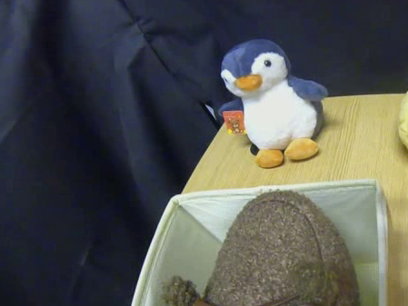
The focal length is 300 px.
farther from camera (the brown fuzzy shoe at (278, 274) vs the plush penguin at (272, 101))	the plush penguin
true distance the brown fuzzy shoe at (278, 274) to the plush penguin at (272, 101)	36 cm
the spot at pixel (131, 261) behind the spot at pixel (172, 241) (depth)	53 cm
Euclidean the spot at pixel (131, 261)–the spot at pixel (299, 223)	76 cm
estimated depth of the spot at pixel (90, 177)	78 cm
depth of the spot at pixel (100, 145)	83 cm
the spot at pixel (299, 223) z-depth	15 cm
